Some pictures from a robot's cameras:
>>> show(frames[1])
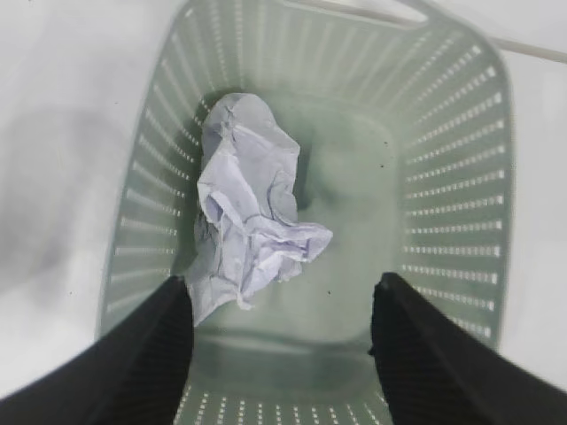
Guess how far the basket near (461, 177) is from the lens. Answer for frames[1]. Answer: The range from the camera to the basket near (461, 177) is 8.3 inches.
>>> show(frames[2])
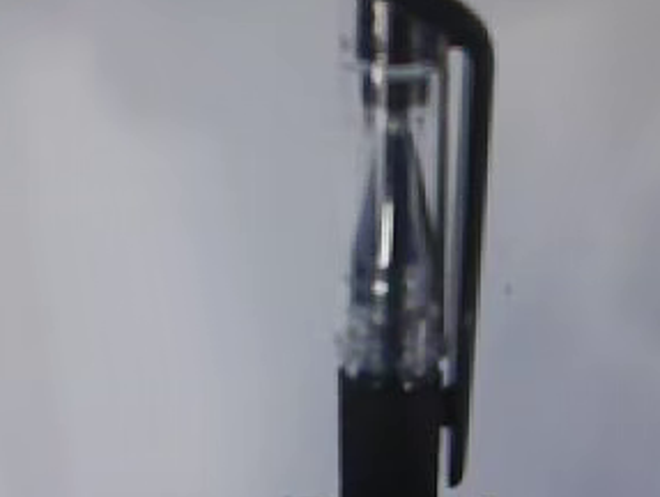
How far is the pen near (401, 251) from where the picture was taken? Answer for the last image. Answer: The depth of the pen near (401, 251) is 4.0 inches.
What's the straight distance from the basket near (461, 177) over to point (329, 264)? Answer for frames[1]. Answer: The Euclidean distance from the basket near (461, 177) to point (329, 264) measures 3.5 inches.
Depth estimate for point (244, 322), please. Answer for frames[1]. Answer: The camera sees point (244, 322) at a depth of 9.7 inches.
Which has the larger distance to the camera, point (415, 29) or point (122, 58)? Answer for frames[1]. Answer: Between point (122, 58) and point (415, 29), the one that lies farther from the camera is point (122, 58).
